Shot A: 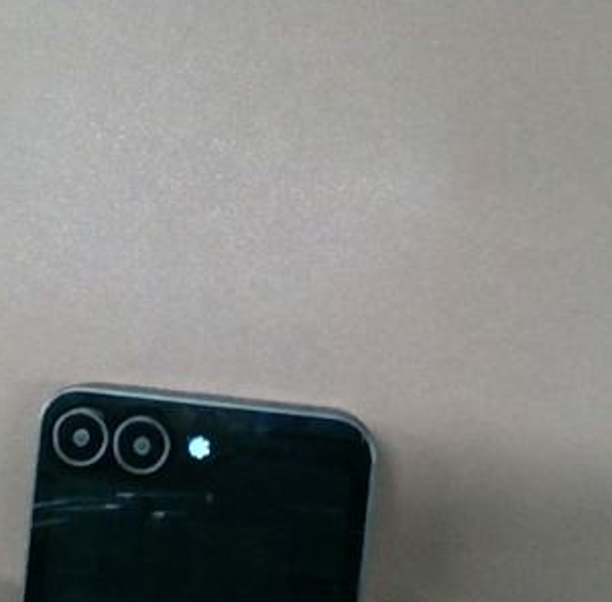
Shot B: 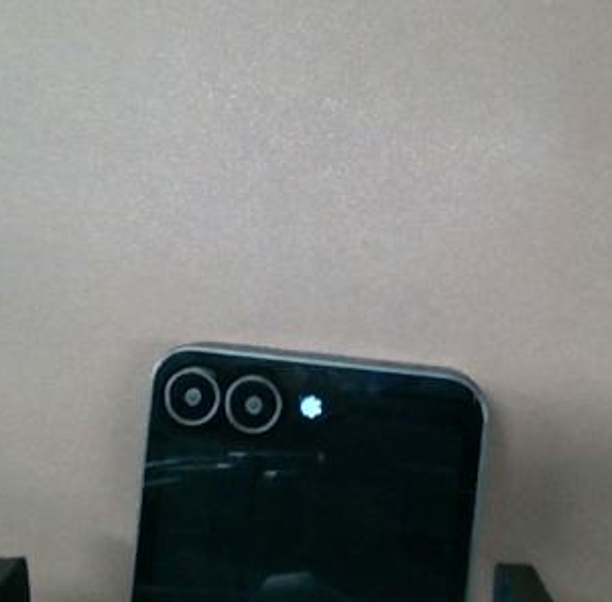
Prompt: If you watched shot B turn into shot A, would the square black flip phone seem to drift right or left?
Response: left

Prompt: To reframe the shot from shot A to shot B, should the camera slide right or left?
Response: left

